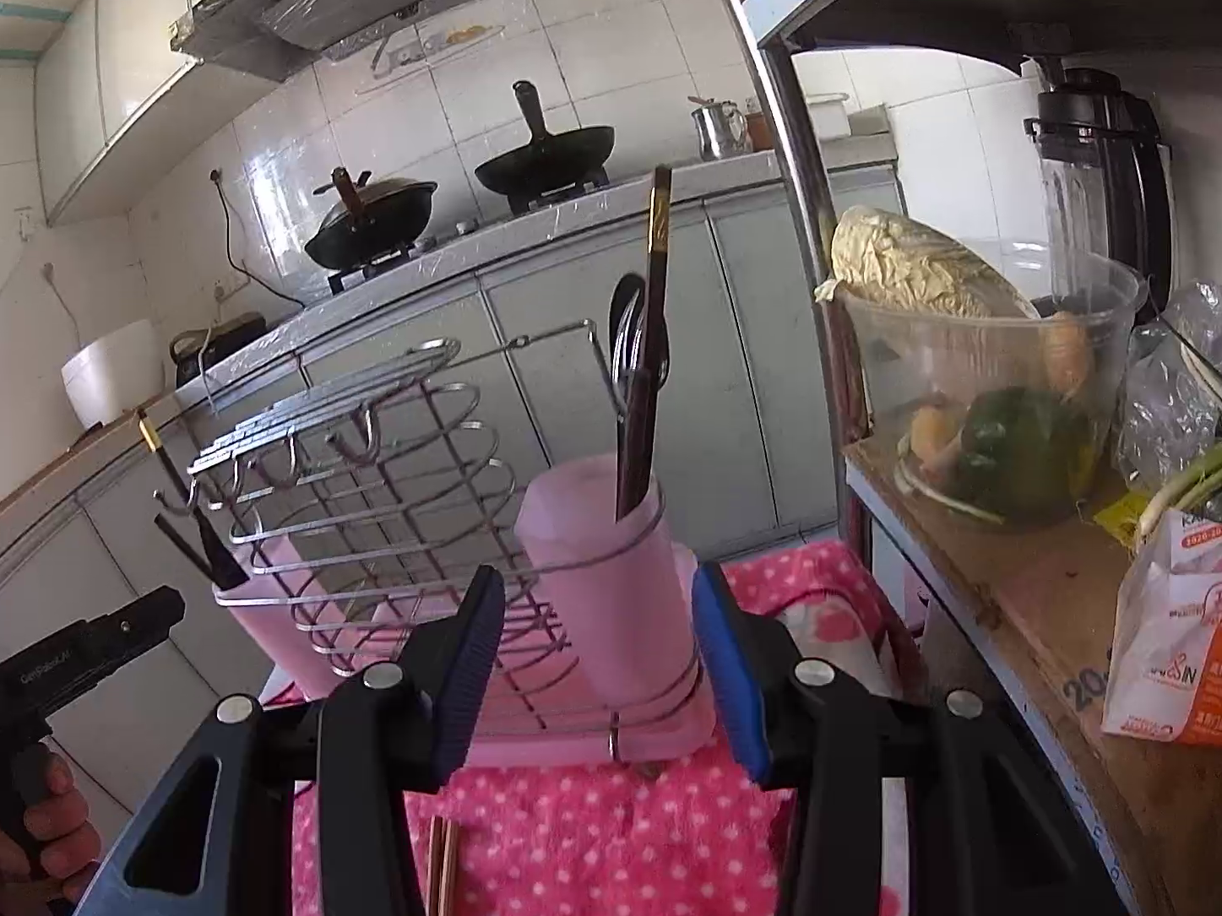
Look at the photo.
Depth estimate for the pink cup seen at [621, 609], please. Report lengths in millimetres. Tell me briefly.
The camera sees the pink cup seen at [621, 609] at a depth of 207 mm.
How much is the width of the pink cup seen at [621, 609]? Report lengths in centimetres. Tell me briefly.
The pink cup seen at [621, 609] is roughly 5.5 cm across.
